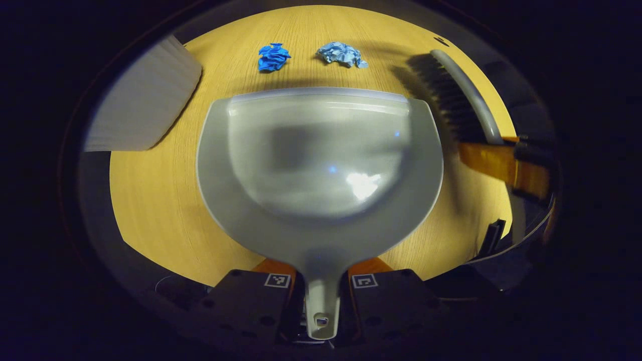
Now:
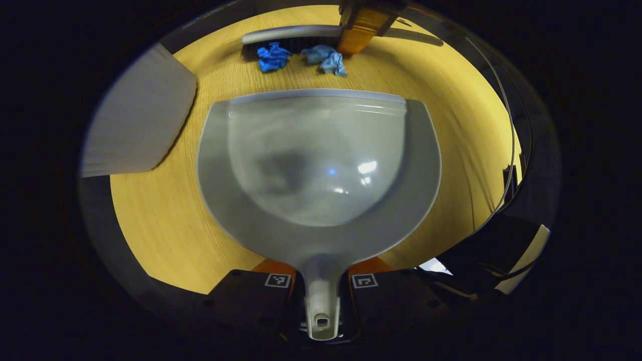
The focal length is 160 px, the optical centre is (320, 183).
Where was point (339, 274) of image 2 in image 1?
on the gripper
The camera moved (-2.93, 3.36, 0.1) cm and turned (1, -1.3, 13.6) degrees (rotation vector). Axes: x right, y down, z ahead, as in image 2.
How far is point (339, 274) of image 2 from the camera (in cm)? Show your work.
Match in image 1: it moves with the camera, so can't triangulate
Depth by eye ≈ 9.1 cm
